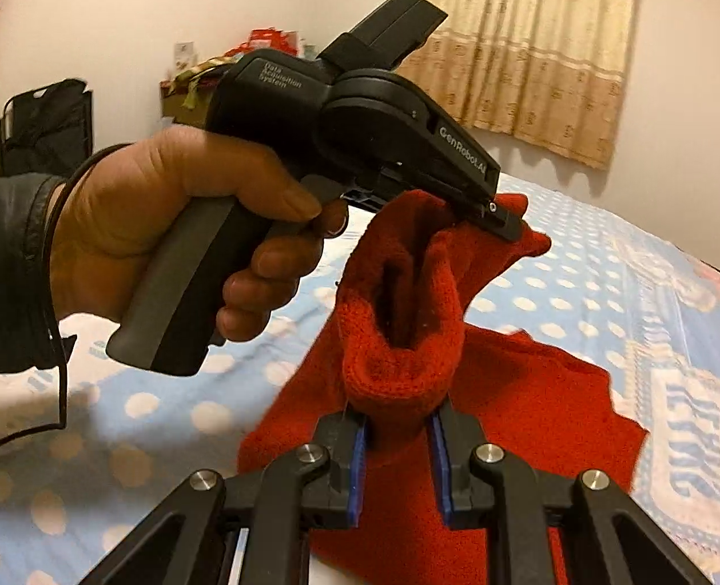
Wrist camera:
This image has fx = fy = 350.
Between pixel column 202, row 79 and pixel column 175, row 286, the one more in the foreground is pixel column 175, row 286.
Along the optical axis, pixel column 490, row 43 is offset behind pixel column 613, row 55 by 35.9 centimetres.
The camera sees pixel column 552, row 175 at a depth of 172.1 centimetres.
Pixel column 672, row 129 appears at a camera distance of 115.9 centimetres.
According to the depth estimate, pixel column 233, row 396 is 22.6 centimetres from the camera.
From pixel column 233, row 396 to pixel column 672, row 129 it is 220.0 centimetres.
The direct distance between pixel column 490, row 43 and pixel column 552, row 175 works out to 86.9 centimetres.
